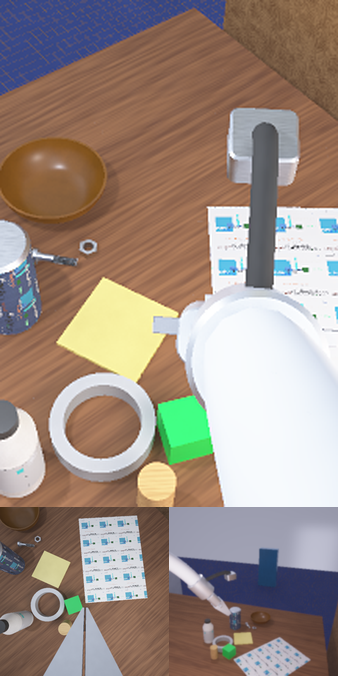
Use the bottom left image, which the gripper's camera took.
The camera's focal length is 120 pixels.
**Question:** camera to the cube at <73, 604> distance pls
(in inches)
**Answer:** Somewhere near 13.4 in.

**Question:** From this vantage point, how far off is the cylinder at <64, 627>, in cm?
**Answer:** Close to 32.2 cm.

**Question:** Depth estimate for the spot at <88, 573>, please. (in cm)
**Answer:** Depth: 39.6 cm.

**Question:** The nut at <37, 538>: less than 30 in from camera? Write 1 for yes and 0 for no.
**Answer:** 1

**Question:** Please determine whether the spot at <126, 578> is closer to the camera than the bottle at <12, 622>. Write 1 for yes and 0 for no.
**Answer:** 0

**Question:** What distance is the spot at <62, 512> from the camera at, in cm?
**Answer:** Depth: 41.2 cm.

